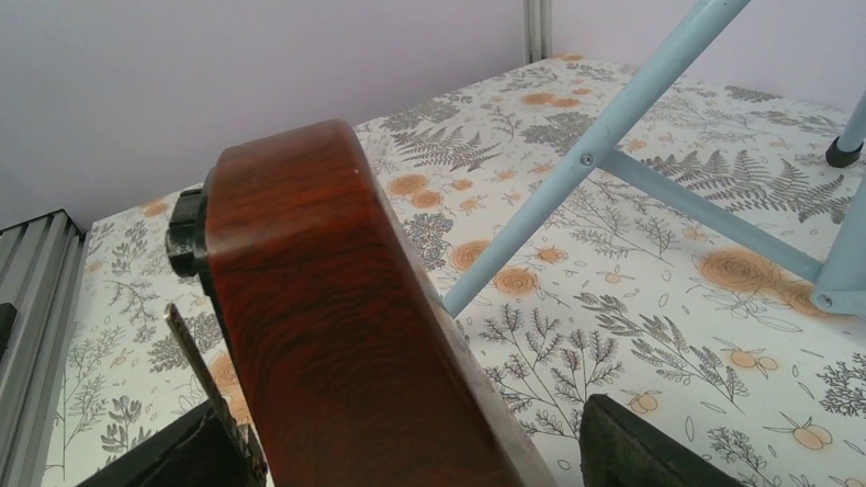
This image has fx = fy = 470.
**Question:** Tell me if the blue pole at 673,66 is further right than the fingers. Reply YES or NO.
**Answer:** YES

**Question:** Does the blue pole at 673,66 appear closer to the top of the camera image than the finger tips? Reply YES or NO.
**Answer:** YES.

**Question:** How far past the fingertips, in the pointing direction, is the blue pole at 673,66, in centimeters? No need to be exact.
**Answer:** 12 cm along the approach axis.

